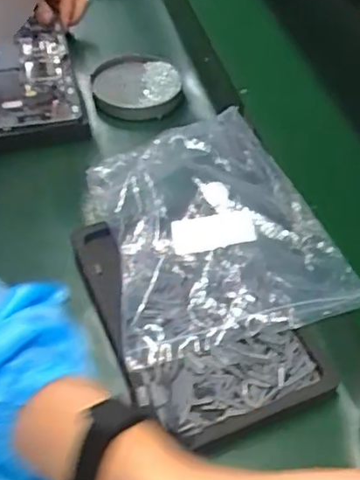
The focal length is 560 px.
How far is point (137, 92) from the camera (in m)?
0.689
